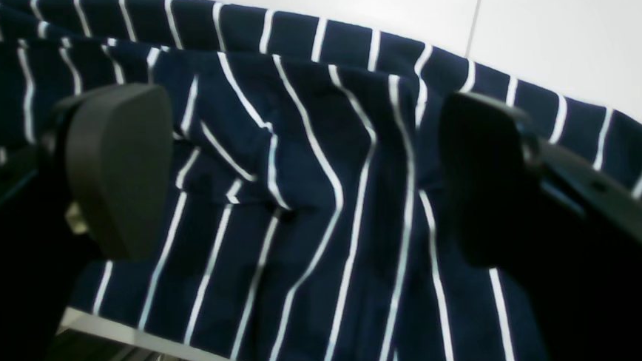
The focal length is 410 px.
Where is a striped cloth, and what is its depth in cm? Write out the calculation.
Pixel: (308, 279)
Endpoints: (231, 358), (308, 16)
Apparent span = sqrt((308 - 231)^2 + (358 - 16)^2) = 351 px
Physical span: about 19.3 cm
Depth = focal length * physical span / apparent span = 410 * 19.3 / 351 = 22.5 cm
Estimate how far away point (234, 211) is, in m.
0.226
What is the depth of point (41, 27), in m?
0.230
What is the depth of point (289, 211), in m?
0.223
